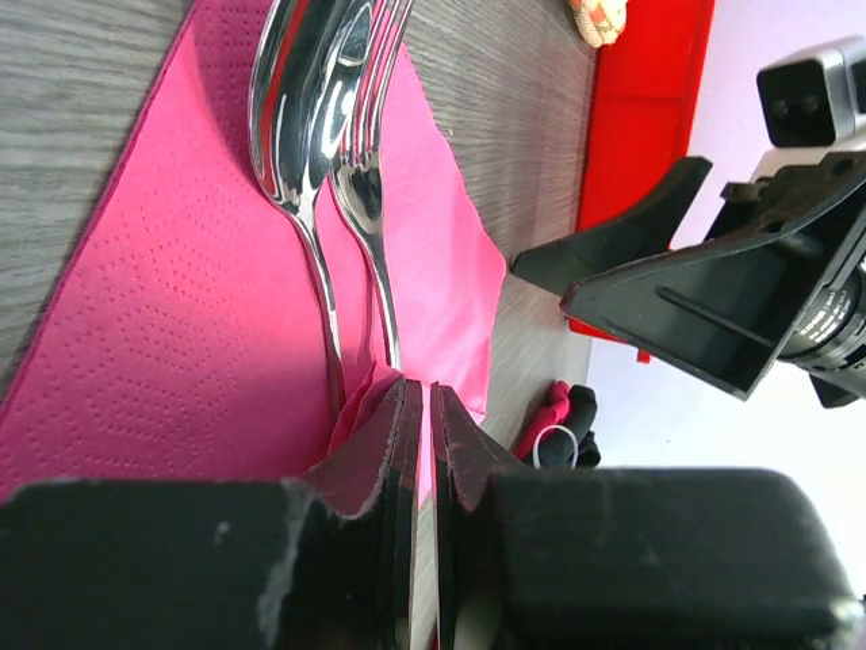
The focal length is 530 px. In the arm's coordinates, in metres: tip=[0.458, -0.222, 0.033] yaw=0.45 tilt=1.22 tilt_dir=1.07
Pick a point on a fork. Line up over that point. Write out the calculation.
Fork: at (356, 175)
Going straight down, the gripper lands at: (366, 382)
Error right in the picture ≈ -0.010 m
Error up in the picture ≈ 0.059 m
Picture right, in the arm's axes = (cos(yaw), sin(yaw)) = (cos(0.45), sin(0.45)) = (0.900, 0.435)
Picture up, in the arm's axes = (-sin(yaw), cos(yaw)) = (-0.435, 0.900)
Move = error right * picture right + error up * picture up = -0.010 * (0.900, 0.435) + 0.059 * (-0.435, 0.900) = (-0.035, 0.049) m
Target = tip + move = (0.458, -0.222) + (-0.035, 0.049) = (0.423, -0.173) m
Length of the move = sqrt((-0.035)^2 + 0.049^2) = 0.060 m
Already lined up (within 0.02 m)? 0.060 >= 0.02, so no
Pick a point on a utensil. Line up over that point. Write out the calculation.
Utensil: at (314, 46)
Going straight down, the gripper lands at: (366, 382)
Error right in the picture ≈ -0.033 m
Error up in the picture ≈ 0.083 m
Picture right, in the arm's axes = (cos(yaw), sin(yaw)) = (cos(0.45), sin(0.45)) = (0.900, 0.435)
Picture up, in the arm's axes = (-sin(yaw), cos(yaw)) = (-0.435, 0.900)
Move = error right * picture right + error up * picture up = -0.033 * (0.900, 0.435) + 0.083 * (-0.435, 0.900) = (-0.066, 0.060) m
Target = tip + move = (0.458, -0.222) + (-0.066, 0.060) = (0.392, -0.162) m
Length of the move = sqrt((-0.066)^2 + 0.060^2) = 0.089 m
Already lined up (within 0.02 m)? 0.089 >= 0.02, so no
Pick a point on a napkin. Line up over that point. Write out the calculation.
Napkin: at (176, 359)
Going straight down, the gripper lands at: (366, 382)
Error right in the picture ≈ -0.063 m
Error up in the picture ≈ 0.029 m
Picture right, in the arm's axes = (cos(yaw), sin(yaw)) = (cos(0.45), sin(0.45)) = (0.900, 0.435)
Picture up, in the arm's axes = (-sin(yaw), cos(yaw)) = (-0.435, 0.900)
Move = error right * picture right + error up * picture up = -0.063 * (0.900, 0.435) + 0.029 * (-0.435, 0.900) = (-0.069, -0.001) m
Target = tip + move = (0.458, -0.222) + (-0.069, -0.001) = (0.389, -0.223) m
Length of the move = sqrt((-0.069)^2 + (-0.001)^2) = 0.069 m
Already lined up (within 0.02 m)? 0.069 >= 0.02, so no
